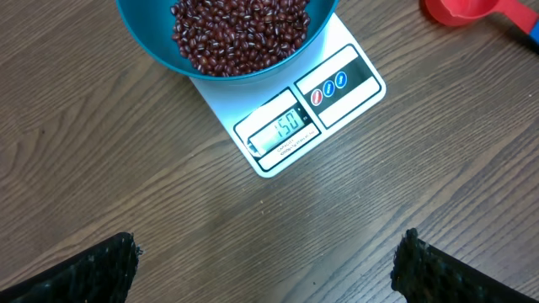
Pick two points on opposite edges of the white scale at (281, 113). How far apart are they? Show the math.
True span ≈ 15.2 cm
Edges: (227, 130), (356, 41)
Apparent span = sqrt((356 - 227)^2 + (130 - 41)^2) = 157 px
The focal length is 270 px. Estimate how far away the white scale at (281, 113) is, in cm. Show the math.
Depth = focal length * true span / apparent span = 270 * 15.2 / 157 = 26.1 cm
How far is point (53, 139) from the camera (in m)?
0.30
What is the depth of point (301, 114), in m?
0.27
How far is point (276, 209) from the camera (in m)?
0.28
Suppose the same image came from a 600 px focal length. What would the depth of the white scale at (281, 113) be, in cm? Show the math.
Depth = focal length * true span / apparent span = 600 * 15.2 / 157 = 58.1 cm
